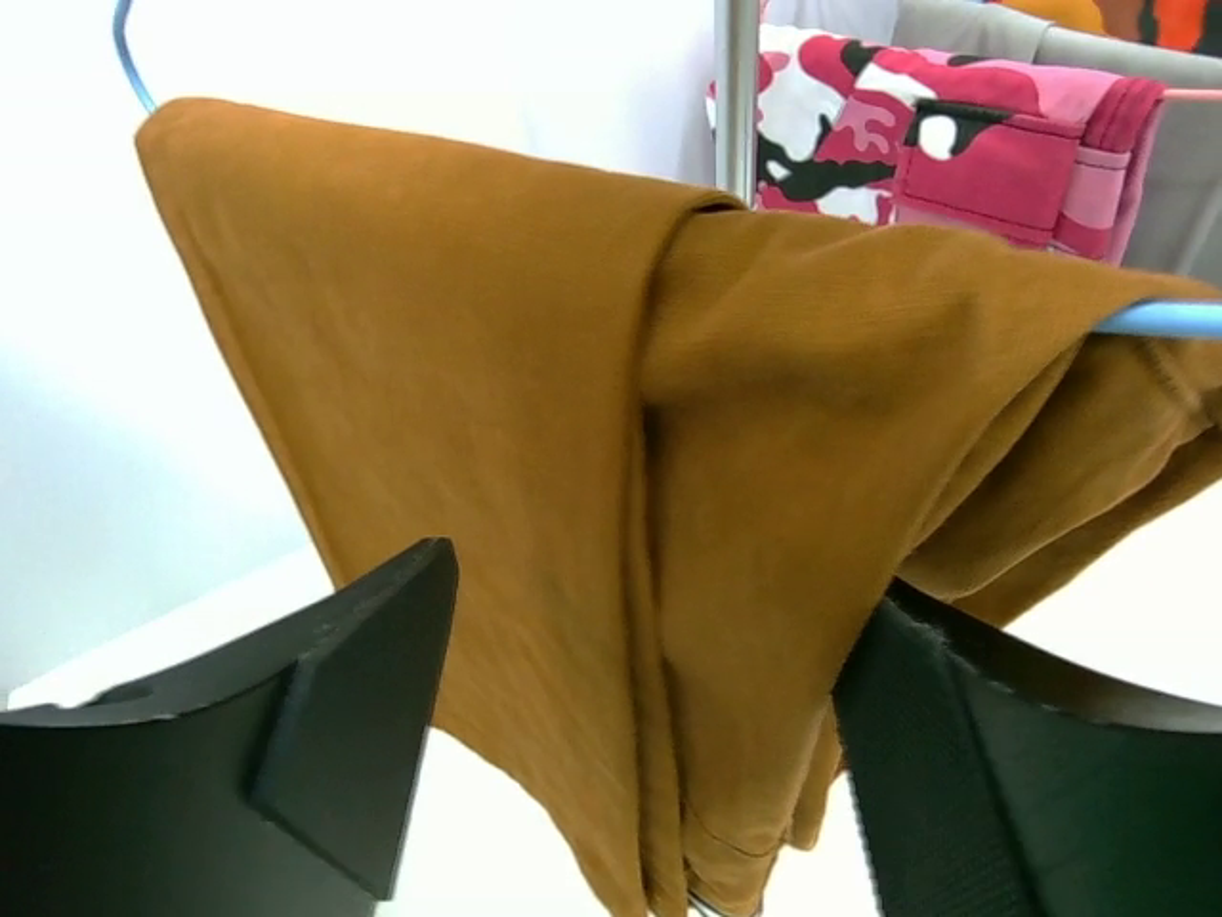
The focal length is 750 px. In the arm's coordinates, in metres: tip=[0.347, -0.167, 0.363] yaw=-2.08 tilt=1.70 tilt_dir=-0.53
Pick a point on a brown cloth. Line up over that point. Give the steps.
Brown cloth: at (684, 419)
Spot straight below the gripper: (625, 555)
Gap right in the image ≈ 0.016 m
Gap up in the image ≈ -0.007 m (measured parallel to the ground, though from here the point appears above the landing spot)
Image right, in the arm's axes = (cos(yaw), sin(yaw)) = (cos(-2.08), sin(-2.08)) = (-0.487, -0.873)
Image up, in the arm's axes = (-sin(yaw), cos(yaw)) = (0.873, -0.487)
Move = gap right * image right + gap up * image up = 0.016 * (-0.487, -0.873) + (-0.007) * (0.873, -0.487) = (-0.014, -0.011) m
Target = tip + move = (0.347, -0.167) + (-0.014, -0.011) = (0.333, -0.178) m
Length of the move = sqrt((-0.014)^2 + (-0.011)^2) = 0.018 m
Lined up before the move (within 0.02 m)? 0.018 < 0.02, so yes
